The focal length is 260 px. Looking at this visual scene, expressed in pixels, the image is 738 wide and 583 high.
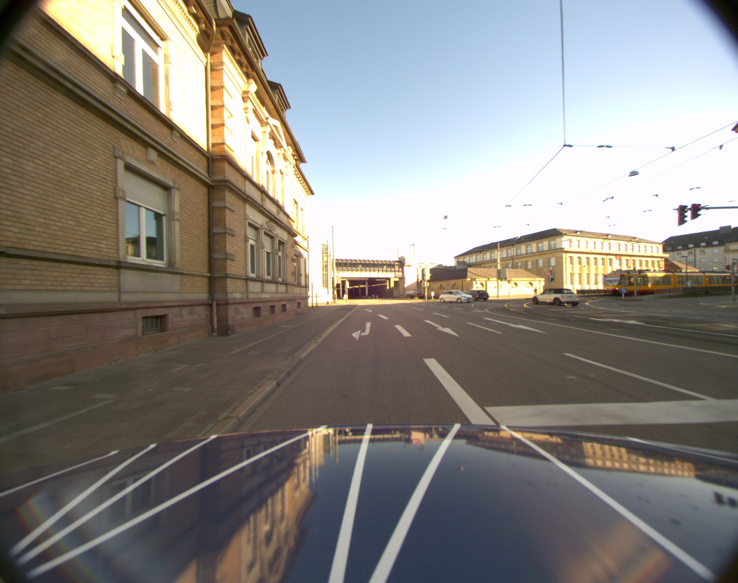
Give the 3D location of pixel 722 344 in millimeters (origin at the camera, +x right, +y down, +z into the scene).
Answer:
(9272, 1321, 6821)

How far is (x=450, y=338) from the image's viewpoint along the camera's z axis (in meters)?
8.68

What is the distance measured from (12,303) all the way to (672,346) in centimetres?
1363

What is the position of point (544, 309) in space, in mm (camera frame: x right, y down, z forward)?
(11986, 1067, 17869)

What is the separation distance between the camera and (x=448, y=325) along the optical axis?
11.9m

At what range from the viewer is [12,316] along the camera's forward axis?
384 centimetres

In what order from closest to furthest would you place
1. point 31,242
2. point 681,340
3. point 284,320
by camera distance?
point 31,242
point 681,340
point 284,320

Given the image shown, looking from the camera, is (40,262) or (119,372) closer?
(40,262)

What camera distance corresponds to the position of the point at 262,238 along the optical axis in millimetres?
11514

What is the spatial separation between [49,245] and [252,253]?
685 cm

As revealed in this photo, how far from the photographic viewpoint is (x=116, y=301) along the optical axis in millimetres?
5384

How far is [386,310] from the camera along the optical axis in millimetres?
22382

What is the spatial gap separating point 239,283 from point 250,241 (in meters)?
2.39

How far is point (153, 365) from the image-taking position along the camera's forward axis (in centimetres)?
563

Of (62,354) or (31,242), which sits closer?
(31,242)

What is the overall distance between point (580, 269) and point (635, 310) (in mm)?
51974

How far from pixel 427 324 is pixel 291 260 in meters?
8.77

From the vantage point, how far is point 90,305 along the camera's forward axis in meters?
4.91

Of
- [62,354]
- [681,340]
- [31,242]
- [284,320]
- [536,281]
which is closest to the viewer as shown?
[31,242]

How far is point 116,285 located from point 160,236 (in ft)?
6.60

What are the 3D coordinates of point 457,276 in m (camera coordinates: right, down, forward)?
(17.01, -3.51, 50.72)

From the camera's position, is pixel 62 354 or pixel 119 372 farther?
pixel 119 372

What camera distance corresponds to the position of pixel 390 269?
227 feet
